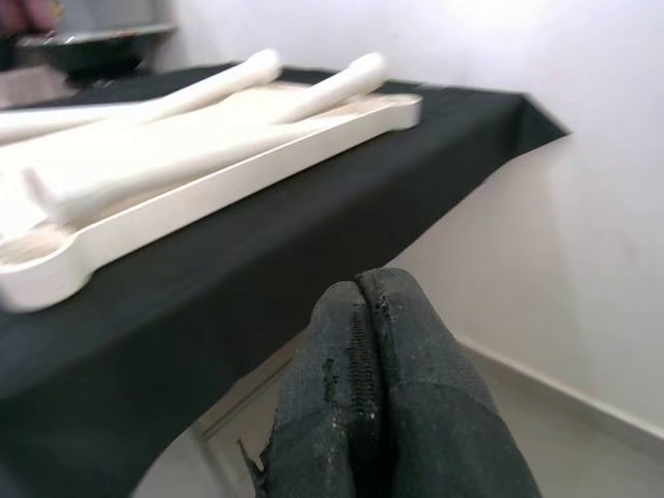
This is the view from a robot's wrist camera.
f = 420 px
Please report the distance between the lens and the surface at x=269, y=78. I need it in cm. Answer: I'd say 73.2 centimeters.
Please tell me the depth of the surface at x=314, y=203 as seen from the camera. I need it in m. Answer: Its depth is about 0.404 meters.
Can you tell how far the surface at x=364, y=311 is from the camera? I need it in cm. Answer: It's about 7.5 centimeters away.
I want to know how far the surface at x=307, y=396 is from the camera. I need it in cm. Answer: 6.2 centimeters from the camera.
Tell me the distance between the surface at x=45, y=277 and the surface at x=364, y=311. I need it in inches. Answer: It comes to 12.0 inches.
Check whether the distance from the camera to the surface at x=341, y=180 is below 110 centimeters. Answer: Yes.
